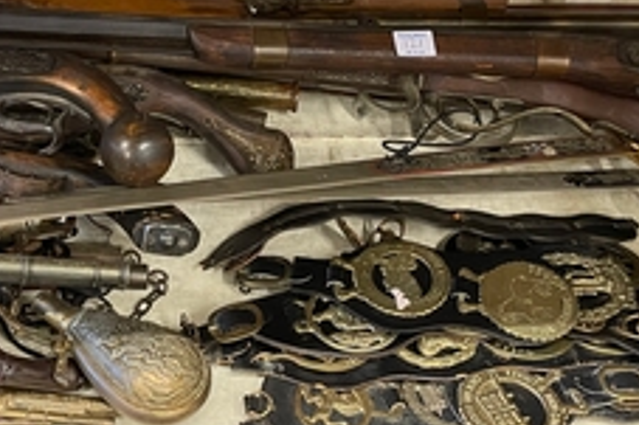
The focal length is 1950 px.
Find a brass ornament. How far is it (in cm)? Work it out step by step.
Pixel: (513, 406)
Endpoints: (460, 392), (567, 423)
Span in the image = sqrt((567 - 460)^2 + (423 - 392)^2) = 111 px
Physical span: about 8.5 cm
Distance from the camera = focal length * physical span / span in the image = 1950 * 8.5 / 111 = 149.3 cm
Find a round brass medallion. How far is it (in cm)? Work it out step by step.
Pixel: (527, 302)
Endpoints: (479, 282), (575, 319)
Span in the image = sqrt((575 - 479)^2 + (319 - 282)^2) = 103 px
Physical span: about 8.0 cm
Distance from the camera = focal length * physical span / span in the image = 1950 * 8.0 / 103 = 151.5 cm
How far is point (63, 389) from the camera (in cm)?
145.2
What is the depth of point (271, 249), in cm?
156.9
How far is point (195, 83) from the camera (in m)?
1.588
